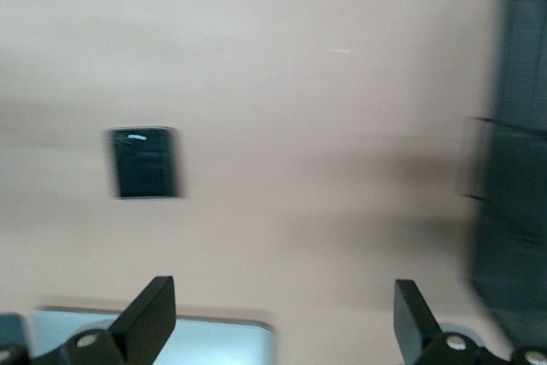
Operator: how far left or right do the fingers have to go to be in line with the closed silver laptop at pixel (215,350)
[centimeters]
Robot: Left: 11.0 cm.
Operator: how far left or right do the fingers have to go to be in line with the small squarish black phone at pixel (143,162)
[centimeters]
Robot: Left: 18.7 cm.
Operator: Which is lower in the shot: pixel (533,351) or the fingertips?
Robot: Pixel (533,351).
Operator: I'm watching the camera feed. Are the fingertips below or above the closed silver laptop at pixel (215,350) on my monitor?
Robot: Above.
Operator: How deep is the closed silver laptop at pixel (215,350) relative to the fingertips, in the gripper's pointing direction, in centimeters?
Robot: 28.9 cm.
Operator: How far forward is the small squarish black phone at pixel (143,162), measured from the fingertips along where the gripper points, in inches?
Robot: 11.2 in.
